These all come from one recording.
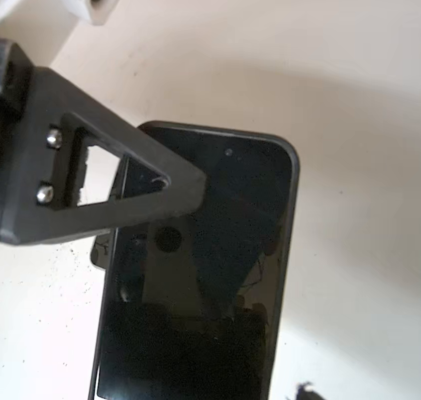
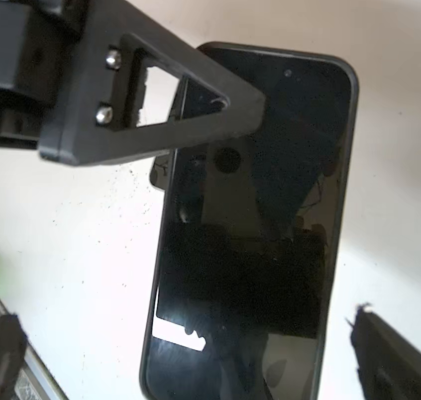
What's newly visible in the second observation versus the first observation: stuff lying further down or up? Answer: down
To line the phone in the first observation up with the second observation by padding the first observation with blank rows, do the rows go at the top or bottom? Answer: bottom
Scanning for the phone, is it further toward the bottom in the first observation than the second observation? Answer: yes
